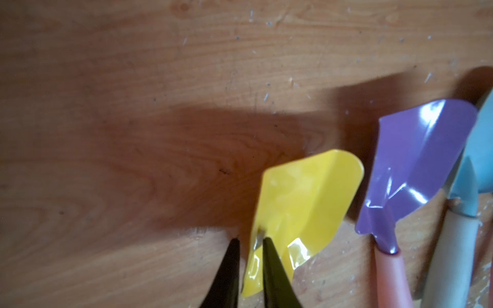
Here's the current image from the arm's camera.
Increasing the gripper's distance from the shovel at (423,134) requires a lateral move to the left.
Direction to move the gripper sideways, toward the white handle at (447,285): right.
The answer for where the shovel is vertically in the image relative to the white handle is up.
